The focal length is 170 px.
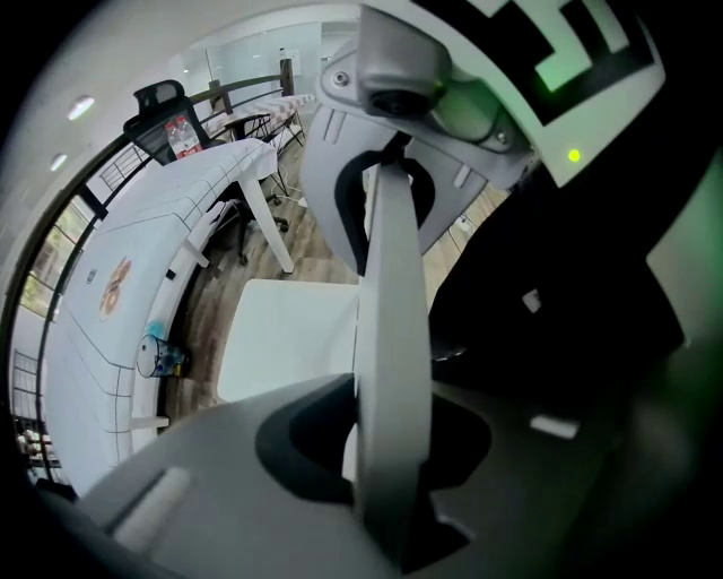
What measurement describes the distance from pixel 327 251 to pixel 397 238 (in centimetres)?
107.1

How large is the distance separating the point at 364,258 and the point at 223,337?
1.102m

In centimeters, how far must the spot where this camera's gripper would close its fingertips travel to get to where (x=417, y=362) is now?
7.4

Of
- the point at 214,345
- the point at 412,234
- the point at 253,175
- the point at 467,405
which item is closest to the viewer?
the point at 467,405

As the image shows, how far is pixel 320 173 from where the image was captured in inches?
3.66

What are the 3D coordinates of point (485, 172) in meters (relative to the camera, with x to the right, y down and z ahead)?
(0.072, -0.070, 0.077)

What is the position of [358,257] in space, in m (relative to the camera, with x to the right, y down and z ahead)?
(-0.005, -0.025, 0.130)

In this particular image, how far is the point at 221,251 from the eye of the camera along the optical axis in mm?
1035

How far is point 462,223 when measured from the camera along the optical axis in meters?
1.330

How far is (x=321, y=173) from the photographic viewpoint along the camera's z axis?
93 mm

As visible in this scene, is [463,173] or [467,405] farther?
[463,173]

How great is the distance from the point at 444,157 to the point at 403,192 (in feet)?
0.114

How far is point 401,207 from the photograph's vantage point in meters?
0.083

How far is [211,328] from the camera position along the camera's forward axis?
2.663ft

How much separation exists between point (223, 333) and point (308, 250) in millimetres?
739

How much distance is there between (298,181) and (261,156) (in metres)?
1.179

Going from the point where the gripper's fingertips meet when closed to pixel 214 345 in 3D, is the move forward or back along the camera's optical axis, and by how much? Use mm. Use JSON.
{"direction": "forward", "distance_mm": 664}

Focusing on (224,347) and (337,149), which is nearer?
(337,149)

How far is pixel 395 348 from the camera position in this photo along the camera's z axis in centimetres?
4.5

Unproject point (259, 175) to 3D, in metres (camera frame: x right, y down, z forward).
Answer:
(-0.391, -0.421, 0.502)

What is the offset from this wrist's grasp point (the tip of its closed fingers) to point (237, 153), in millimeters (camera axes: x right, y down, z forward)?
(-367, -438, 226)

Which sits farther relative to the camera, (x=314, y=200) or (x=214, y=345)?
(x=214, y=345)

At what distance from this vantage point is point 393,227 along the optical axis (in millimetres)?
76

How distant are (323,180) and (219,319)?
115.9 cm

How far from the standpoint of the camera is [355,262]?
0.134 m

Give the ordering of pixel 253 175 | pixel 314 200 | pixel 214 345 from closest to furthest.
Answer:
1. pixel 314 200
2. pixel 253 175
3. pixel 214 345

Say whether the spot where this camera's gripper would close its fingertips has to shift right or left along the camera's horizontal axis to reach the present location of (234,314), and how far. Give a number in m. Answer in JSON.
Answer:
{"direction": "left", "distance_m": 0.783}
